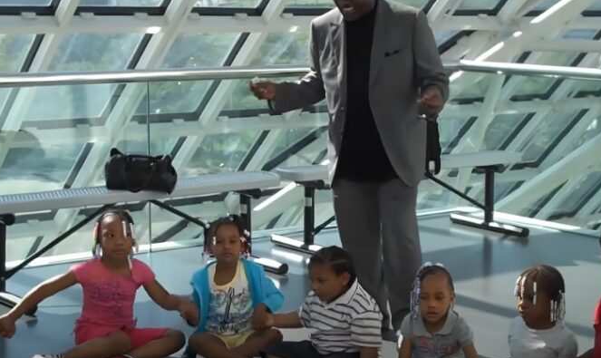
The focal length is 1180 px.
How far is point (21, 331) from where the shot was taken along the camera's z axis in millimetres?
5346

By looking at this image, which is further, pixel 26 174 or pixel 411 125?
pixel 26 174

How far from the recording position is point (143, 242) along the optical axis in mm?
6913

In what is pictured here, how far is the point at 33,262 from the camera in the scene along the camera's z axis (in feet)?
21.7

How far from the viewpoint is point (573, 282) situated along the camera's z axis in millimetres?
6201

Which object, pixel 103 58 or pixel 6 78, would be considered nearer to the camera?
pixel 6 78

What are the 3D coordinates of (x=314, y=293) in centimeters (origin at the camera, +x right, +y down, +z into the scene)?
(5, 45, 467)

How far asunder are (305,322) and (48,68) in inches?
313

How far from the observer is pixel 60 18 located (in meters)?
11.3

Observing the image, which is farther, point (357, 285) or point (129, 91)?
point (129, 91)

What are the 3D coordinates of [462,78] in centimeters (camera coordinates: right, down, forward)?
(111, -69, 803)

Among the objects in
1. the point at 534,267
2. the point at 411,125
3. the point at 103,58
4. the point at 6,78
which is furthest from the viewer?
the point at 103,58

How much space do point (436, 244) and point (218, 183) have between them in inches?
55.7

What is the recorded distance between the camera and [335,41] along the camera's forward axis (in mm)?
5092

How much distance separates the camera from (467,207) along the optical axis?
806 centimetres

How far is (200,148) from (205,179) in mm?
576

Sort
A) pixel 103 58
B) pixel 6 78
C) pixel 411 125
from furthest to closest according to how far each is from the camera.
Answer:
pixel 103 58 → pixel 6 78 → pixel 411 125

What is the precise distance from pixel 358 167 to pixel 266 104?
692 millimetres

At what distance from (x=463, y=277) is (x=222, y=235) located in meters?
1.91

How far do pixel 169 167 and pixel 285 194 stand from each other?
1.51m

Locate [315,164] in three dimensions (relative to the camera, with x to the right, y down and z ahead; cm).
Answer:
(9, -9, 733)

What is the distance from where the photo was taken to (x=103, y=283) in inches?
192

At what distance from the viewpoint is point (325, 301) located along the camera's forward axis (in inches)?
181
